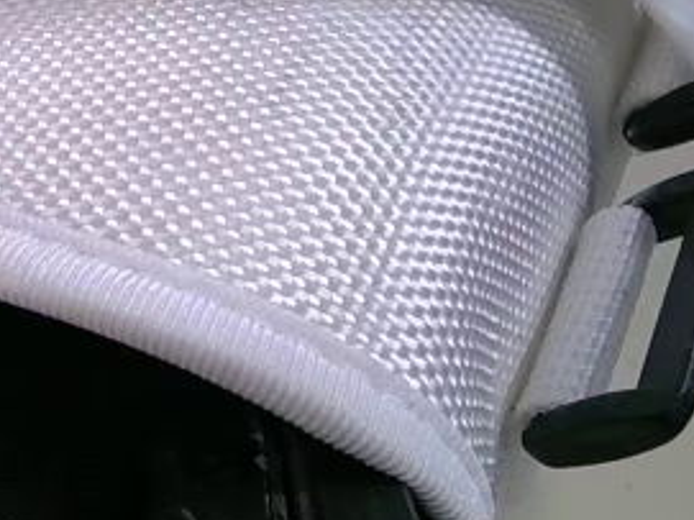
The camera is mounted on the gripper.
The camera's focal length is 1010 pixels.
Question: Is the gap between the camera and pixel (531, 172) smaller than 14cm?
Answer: yes

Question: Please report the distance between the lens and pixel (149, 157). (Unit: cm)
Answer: 7.9cm

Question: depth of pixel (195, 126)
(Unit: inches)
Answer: 3.3in

